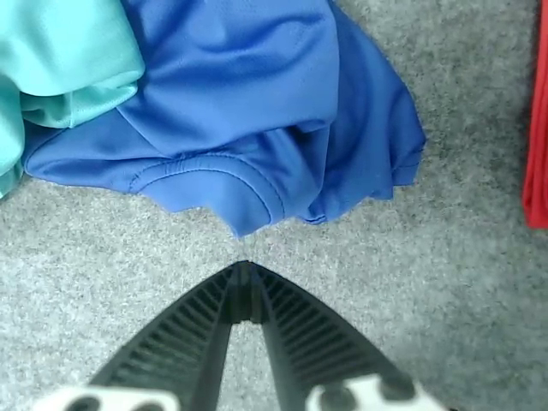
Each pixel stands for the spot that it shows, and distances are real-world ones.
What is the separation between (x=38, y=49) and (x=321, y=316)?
0.451ft

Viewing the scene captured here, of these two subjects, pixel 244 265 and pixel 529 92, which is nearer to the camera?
pixel 244 265

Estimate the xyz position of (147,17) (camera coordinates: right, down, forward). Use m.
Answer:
(-0.049, -0.075, 0.154)

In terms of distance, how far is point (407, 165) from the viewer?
18.5 cm

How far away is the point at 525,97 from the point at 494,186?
4.4 centimetres

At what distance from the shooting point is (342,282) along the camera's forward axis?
20.7 cm

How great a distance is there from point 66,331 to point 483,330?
0.236 m

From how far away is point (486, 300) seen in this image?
20.2 cm

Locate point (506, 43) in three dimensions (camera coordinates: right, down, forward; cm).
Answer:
(10.9, -7.6, 18.1)

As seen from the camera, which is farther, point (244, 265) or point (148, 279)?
point (148, 279)

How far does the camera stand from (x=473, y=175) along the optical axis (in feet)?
0.632

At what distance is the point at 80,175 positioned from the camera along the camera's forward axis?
7.94 inches

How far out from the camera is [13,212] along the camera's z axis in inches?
8.80

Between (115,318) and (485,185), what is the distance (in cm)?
21.5

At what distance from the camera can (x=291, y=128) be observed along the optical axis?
162 millimetres

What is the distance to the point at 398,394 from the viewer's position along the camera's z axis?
7.4 centimetres

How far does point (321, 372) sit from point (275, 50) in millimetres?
120

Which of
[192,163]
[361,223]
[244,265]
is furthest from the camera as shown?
[361,223]

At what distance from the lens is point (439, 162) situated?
0.635ft

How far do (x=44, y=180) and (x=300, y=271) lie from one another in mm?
152

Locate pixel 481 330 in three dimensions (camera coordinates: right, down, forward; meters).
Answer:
(0.110, 0.065, 0.204)

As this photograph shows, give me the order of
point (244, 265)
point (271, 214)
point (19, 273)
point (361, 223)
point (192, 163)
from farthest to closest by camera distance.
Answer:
point (19, 273) → point (361, 223) → point (192, 163) → point (271, 214) → point (244, 265)
